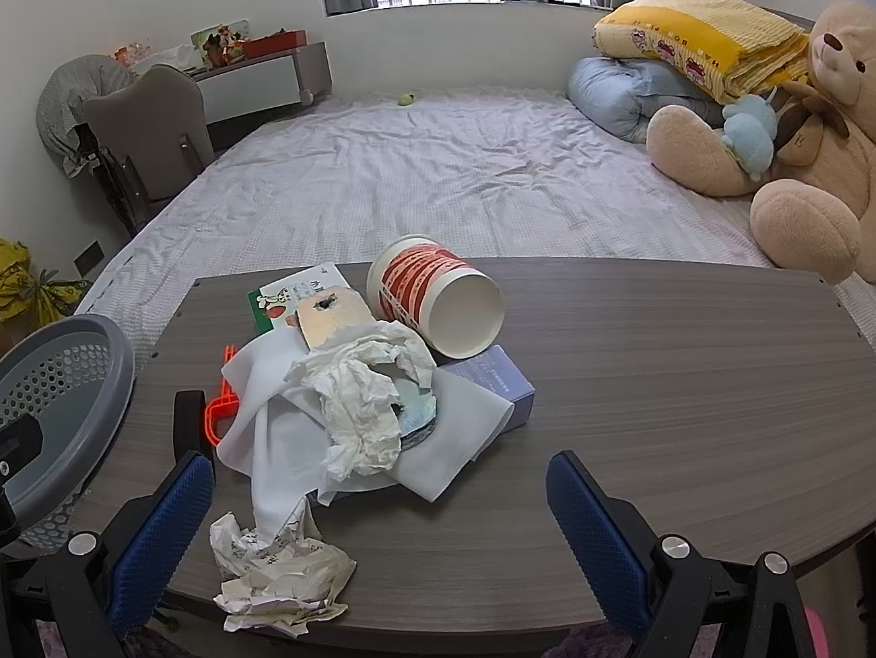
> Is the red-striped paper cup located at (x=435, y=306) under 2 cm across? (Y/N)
N.
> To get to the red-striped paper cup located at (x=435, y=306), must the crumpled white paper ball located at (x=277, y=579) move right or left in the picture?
Right.
